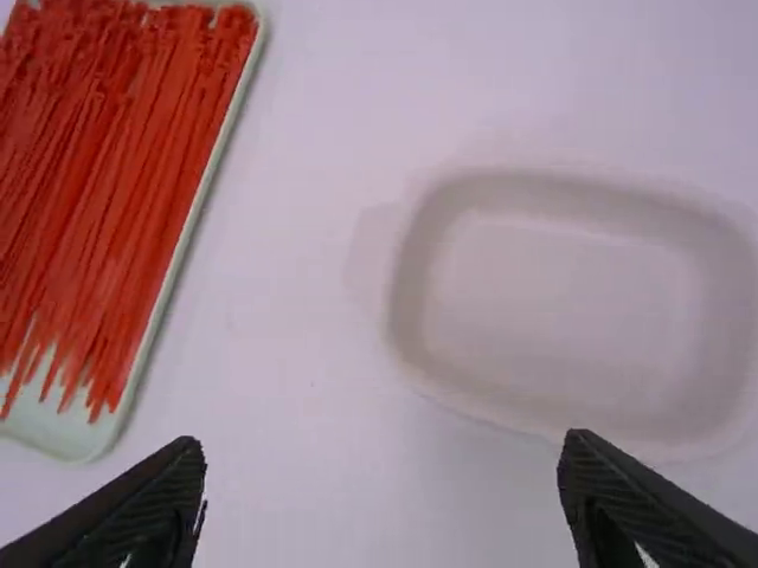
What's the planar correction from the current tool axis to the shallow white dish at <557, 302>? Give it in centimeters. 10.4 cm to the right and 5.5 cm down
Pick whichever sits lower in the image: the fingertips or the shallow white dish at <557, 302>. the fingertips
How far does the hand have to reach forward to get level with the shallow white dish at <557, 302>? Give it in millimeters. 176 mm
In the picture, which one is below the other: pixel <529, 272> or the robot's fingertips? the robot's fingertips
